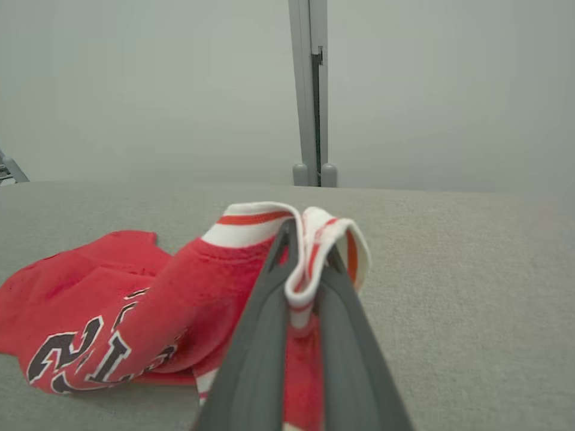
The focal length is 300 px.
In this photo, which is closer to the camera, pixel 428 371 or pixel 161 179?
pixel 428 371

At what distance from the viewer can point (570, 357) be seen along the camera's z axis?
21.6 cm

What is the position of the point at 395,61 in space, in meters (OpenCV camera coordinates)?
(0.200, -0.288, 0.526)

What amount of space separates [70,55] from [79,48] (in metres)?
0.037

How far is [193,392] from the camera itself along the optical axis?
23.0 centimetres

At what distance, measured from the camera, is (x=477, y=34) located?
1.523ft

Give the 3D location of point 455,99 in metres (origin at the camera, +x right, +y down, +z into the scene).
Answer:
(0.324, -0.225, 0.537)

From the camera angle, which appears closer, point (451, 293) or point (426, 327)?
point (426, 327)

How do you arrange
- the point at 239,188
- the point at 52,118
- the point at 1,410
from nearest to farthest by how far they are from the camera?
the point at 1,410, the point at 239,188, the point at 52,118

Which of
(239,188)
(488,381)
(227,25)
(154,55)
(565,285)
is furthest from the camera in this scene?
(154,55)

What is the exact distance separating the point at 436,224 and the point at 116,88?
2.493 ft

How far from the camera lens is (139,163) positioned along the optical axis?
0.851m

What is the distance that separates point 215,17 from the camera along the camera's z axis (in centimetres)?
55.7

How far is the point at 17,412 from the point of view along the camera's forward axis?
0.236m

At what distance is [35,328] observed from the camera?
266 millimetres

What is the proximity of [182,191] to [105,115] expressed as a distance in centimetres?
48.3

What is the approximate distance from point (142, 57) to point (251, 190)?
44.8cm

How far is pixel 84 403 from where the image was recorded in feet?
0.769

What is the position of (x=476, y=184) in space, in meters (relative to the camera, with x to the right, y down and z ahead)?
(0.430, -0.072, 0.634)

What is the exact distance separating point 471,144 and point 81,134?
0.991m

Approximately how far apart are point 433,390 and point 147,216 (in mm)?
387

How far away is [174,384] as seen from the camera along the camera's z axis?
236 millimetres
